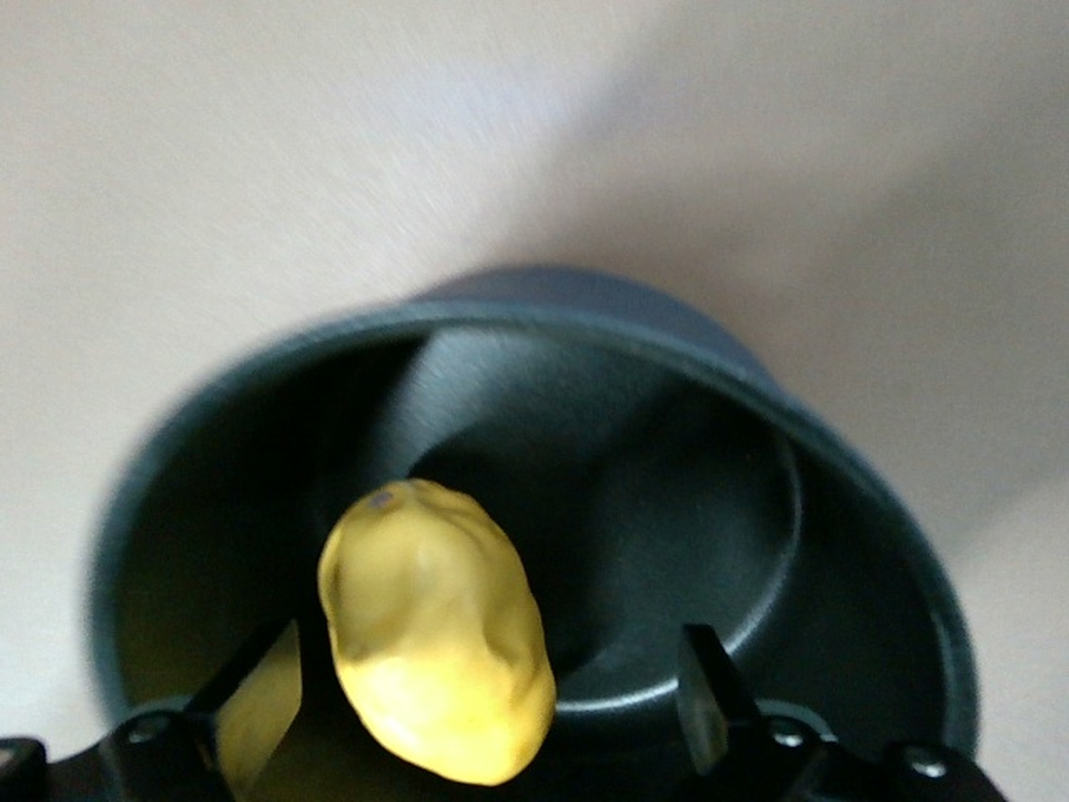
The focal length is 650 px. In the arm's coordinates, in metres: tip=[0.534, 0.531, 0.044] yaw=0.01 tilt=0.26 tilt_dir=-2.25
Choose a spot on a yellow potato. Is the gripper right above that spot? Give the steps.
Yellow potato: at (425, 593)
Going straight down, the gripper lands at: (496, 638)
Offset right in the image: about -0.014 m
Offset up in the image: about 0.020 m
Image right, in the arm's axes = (cos(yaw), sin(yaw)) = (cos(0.01), sin(0.01)) = (1.000, 0.010)
Image up, in the arm's axes = (-sin(yaw), cos(yaw)) = (-0.010, 1.000)
Move = offset right * image right + offset up * image up = -0.014 * (1.000, 0.010) + 0.020 * (-0.010, 1.000) = (-0.014, 0.020) m
Target = tip + move = (0.534, 0.531) + (-0.014, 0.020) = (0.520, 0.551) m
Length of the move = sqrt((-0.014)^2 + 0.020^2) = 0.024 m
Lined up (within 0.02 m)? 0.024 >= 0.02, so no
